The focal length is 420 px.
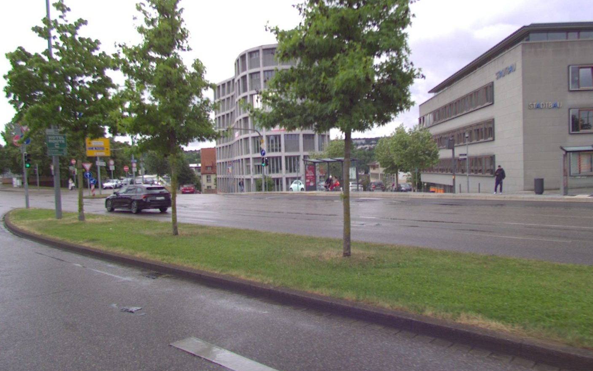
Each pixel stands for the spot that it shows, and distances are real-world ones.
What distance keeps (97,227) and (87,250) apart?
5871 mm

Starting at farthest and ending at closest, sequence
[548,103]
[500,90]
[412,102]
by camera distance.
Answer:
[500,90], [548,103], [412,102]

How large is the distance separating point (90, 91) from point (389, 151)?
103ft

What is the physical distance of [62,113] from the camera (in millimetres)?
15986

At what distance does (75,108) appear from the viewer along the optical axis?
1575 cm

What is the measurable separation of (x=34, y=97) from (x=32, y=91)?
0.24m

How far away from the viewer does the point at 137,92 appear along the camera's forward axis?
1031 cm

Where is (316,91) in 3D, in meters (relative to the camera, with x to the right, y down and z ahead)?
(0.35, -1.58, 7.31)

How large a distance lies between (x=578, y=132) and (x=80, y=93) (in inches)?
1333

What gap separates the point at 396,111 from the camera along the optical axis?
8117 mm

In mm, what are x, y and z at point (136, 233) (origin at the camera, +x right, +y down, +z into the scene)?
(-4721, 1361, 12548)

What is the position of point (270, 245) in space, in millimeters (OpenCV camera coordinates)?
(-559, 1297, 9404)

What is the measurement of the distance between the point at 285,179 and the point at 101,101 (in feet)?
186

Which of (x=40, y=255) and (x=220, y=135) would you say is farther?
(x=220, y=135)

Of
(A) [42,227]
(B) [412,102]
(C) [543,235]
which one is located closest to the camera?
(B) [412,102]

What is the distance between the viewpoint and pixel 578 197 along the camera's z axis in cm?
2269

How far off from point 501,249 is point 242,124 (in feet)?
231

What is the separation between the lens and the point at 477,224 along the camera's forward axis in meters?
14.7

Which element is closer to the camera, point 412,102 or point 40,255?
point 412,102

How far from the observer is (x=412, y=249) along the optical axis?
9.05 m

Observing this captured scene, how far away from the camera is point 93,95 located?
16504mm

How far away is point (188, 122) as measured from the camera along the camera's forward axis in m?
11.5

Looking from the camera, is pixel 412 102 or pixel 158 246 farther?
pixel 158 246
